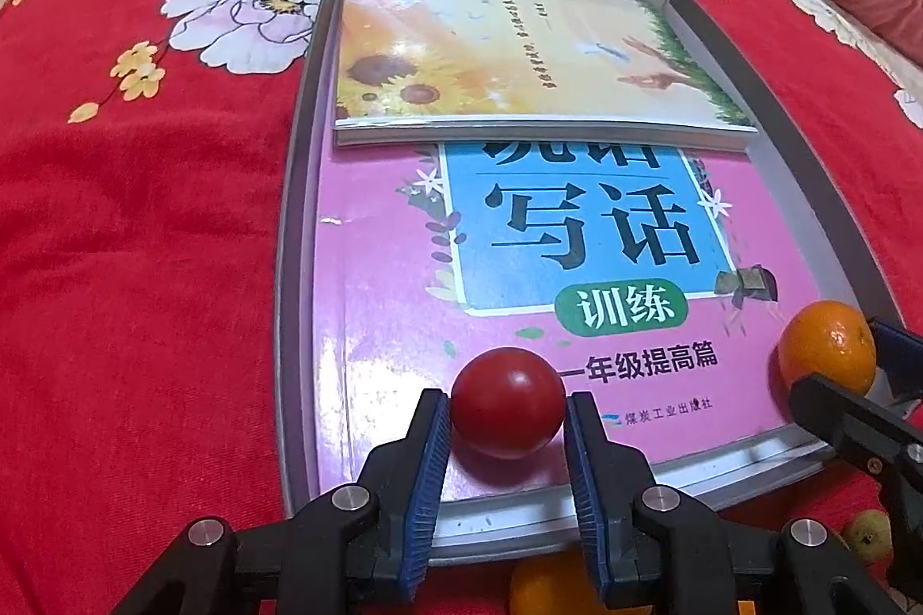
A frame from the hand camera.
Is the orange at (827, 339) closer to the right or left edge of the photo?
right
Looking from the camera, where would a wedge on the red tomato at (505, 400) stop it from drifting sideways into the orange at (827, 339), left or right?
right
